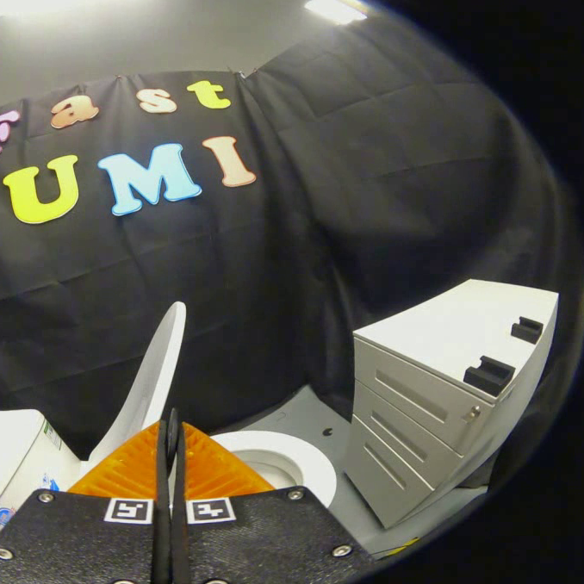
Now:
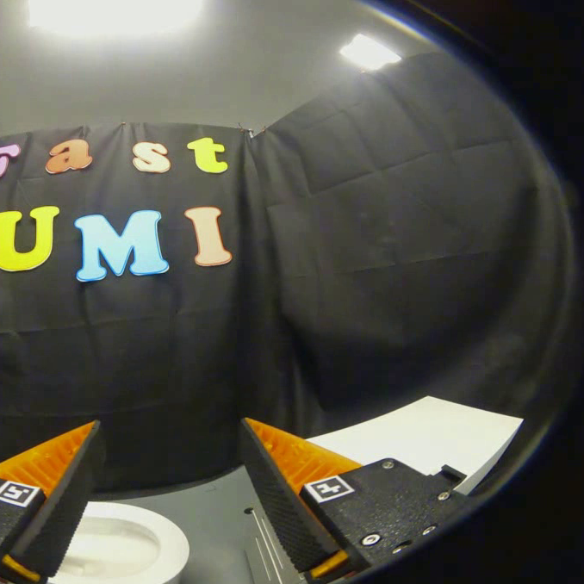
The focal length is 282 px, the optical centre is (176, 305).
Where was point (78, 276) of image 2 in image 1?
[114, 211]
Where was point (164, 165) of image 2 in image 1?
[171, 106]
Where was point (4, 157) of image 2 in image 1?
[4, 123]
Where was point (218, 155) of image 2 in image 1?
[218, 94]
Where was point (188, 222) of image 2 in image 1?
[207, 151]
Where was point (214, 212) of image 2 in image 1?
[229, 140]
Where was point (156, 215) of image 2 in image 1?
[177, 147]
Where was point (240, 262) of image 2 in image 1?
[264, 180]
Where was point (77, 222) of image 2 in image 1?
[99, 164]
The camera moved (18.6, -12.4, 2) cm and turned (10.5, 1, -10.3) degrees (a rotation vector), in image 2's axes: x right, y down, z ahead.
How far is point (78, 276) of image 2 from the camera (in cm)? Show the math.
Match in image 1: (114, 211)
Lens distortion: too large to triangulate
Depth ≈ 106.3 cm
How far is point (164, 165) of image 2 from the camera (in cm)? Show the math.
Match in image 1: (171, 106)
Lens distortion: too large to triangulate
Depth ≈ 122.2 cm
